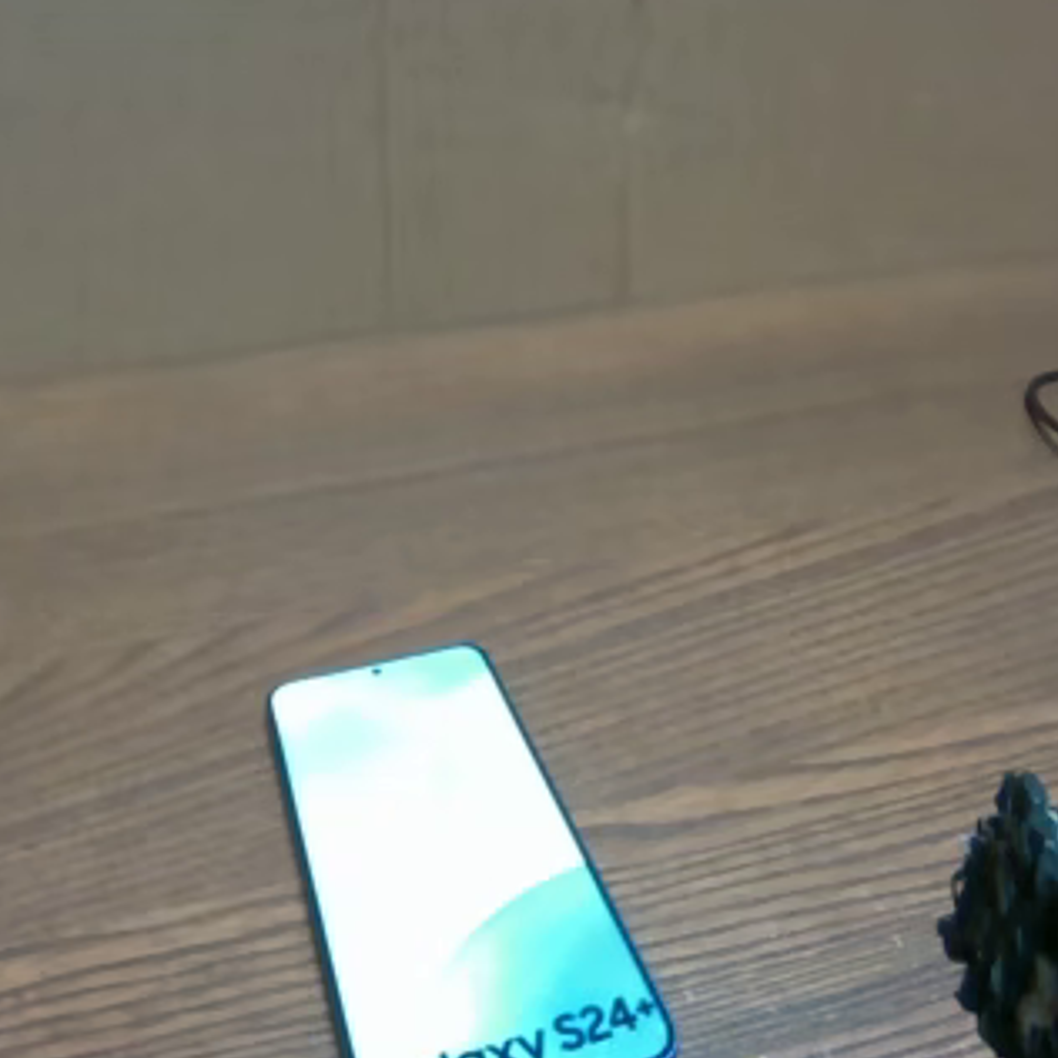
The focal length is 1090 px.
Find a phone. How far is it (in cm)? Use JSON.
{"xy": [487, 972], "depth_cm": 26.6}
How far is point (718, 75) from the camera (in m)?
0.620
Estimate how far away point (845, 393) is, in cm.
56.0
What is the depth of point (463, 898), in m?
0.285
